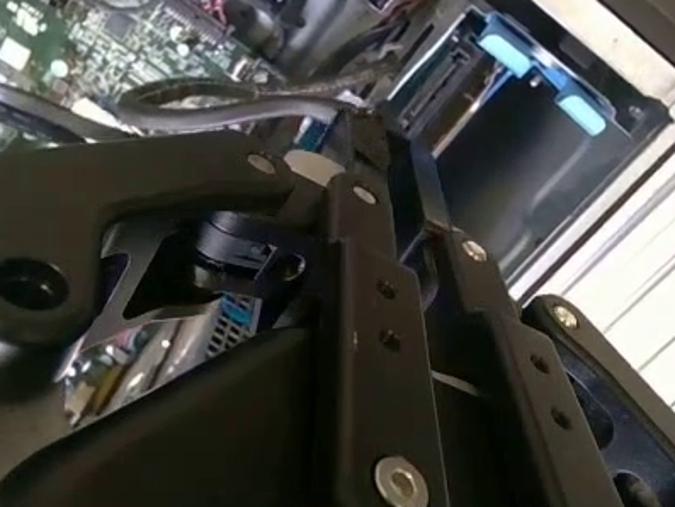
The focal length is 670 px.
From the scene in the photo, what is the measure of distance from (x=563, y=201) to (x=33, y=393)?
19.7 centimetres

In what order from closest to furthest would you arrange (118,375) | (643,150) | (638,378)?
1. (638,378)
2. (643,150)
3. (118,375)

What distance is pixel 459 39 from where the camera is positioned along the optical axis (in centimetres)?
20.0

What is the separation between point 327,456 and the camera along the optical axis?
0.221 ft

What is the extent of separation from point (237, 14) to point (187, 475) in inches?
11.58

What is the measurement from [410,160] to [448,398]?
0.228 ft

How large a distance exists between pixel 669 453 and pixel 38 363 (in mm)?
83

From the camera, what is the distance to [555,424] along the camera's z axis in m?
0.083

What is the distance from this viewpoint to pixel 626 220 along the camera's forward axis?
387 mm

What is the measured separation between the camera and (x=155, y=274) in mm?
104

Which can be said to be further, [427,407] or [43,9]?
[43,9]

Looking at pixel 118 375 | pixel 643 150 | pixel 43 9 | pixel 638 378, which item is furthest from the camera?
pixel 118 375

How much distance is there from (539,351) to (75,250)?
0.206 ft

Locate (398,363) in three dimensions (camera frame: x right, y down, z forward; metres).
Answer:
(0.007, 0.013, 0.080)

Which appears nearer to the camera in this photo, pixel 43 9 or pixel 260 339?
pixel 260 339

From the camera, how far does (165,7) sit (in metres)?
0.322

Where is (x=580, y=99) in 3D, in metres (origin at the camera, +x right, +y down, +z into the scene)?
(0.073, -0.046, 0.196)

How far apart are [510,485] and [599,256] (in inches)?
13.74

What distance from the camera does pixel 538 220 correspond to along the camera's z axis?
23.9cm

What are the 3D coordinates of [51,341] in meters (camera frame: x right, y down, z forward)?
(-0.028, 0.008, 0.066)

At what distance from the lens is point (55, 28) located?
330 mm

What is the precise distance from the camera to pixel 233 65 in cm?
33.5

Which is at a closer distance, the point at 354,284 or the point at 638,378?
the point at 354,284
